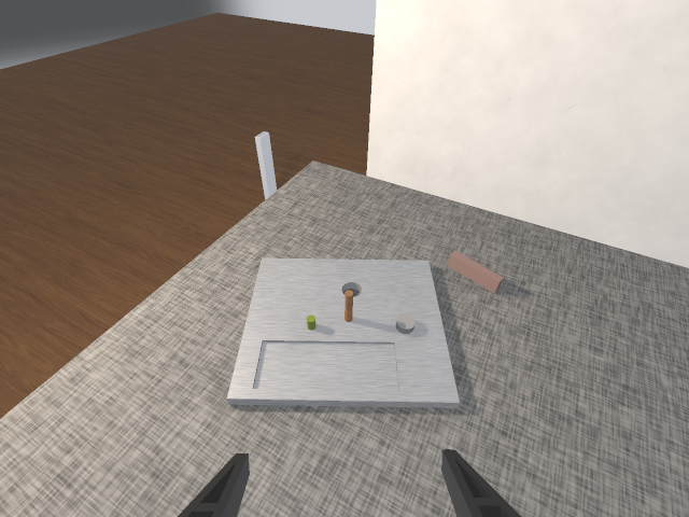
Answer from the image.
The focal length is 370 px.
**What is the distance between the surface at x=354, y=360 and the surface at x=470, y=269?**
Approximately 17.1 cm

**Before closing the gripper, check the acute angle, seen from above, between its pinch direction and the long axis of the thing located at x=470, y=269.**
Approximately 46 deg

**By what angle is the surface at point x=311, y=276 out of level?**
Approximately 0 deg

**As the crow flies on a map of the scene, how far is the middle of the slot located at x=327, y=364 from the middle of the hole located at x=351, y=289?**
Approximately 9.2 cm

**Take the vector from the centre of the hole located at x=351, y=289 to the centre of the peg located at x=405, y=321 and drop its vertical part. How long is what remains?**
Approximately 6.9 cm

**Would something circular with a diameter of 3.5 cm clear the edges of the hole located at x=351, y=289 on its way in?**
Nope

